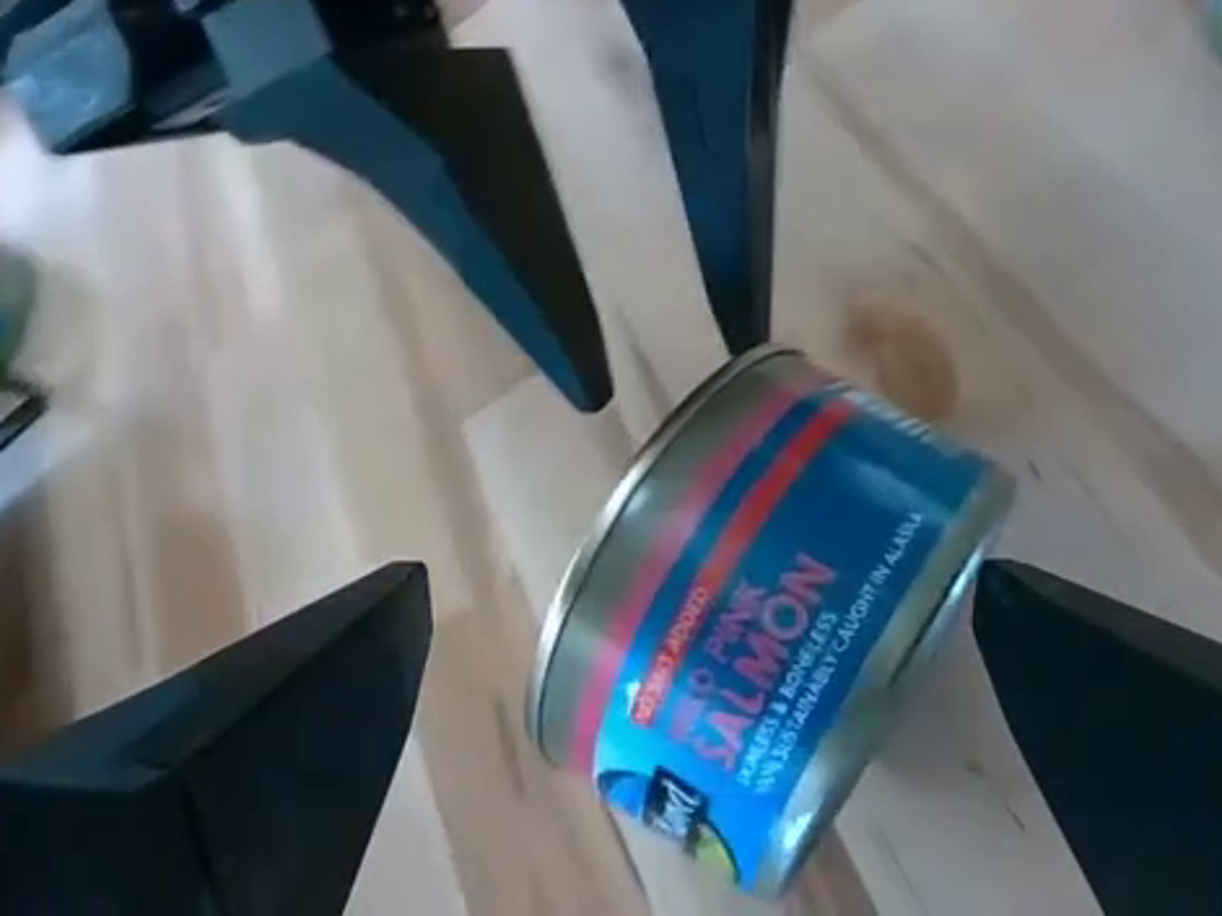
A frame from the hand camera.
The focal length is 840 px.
How long is the blue-and-red salmon tin at [782, 605], as best you can tell?
(a) 0.04 m (b) 0.07 m (c) 0.01 m (d) 0.02 m
Answer: b
How wide do my fingers need to spread to hold the blue-and-red salmon tin at [782, 605]?
(a) 0.04 m (b) 0.07 m (c) 0.13 m
Answer: a
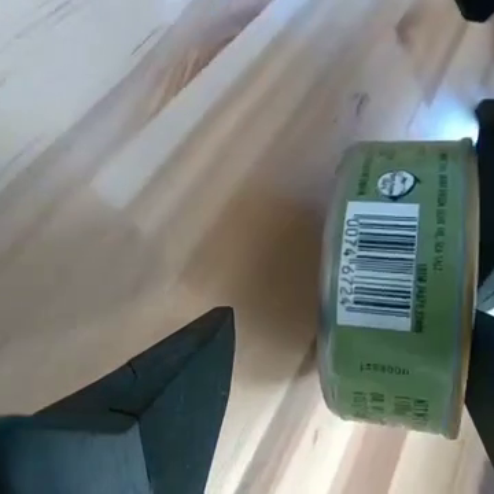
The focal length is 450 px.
How long is the tin at [398, 287], as best you can tell?
(a) 0.06 m (b) 0.12 m (c) 0.04 m (d) 0.21 m
Answer: a
How wide do my fingers need to spread to hold the tin at [398, 287]?
(a) 0.05 m (b) 0.03 m
Answer: b
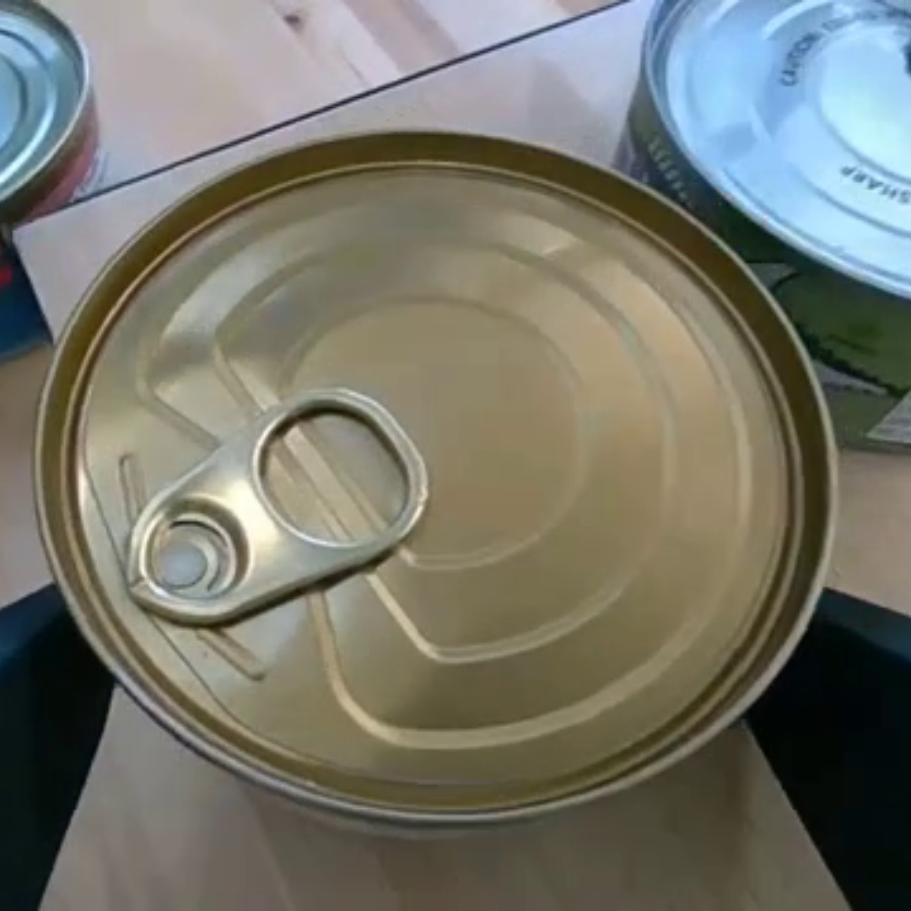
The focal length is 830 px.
How wide do my fingers need to spread to hold the gold-topped tin at [439, 469]?
(a) 0.08 m (b) 0.17 m
Answer: a
